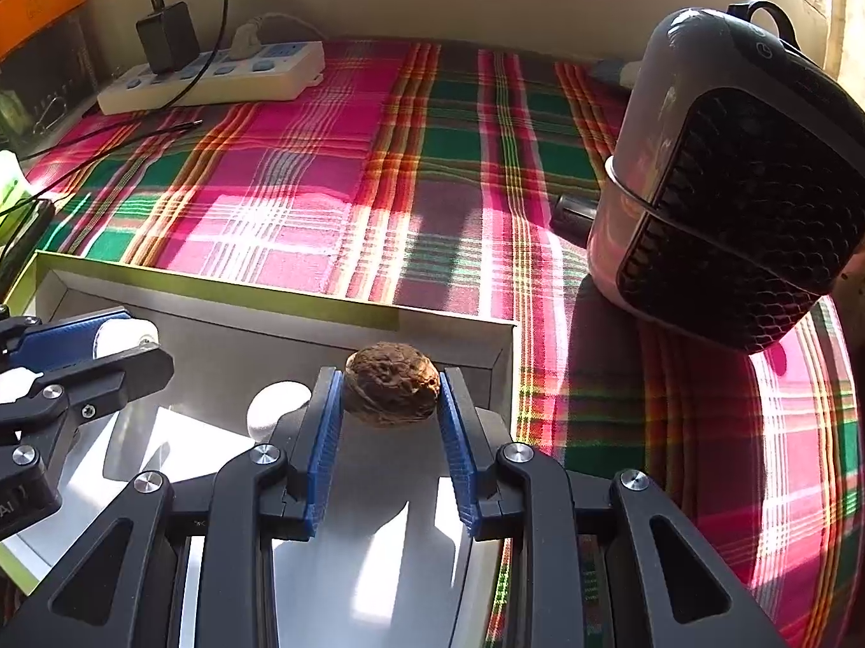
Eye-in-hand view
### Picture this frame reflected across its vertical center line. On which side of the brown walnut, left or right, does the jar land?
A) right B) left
A

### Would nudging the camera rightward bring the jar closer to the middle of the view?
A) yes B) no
B

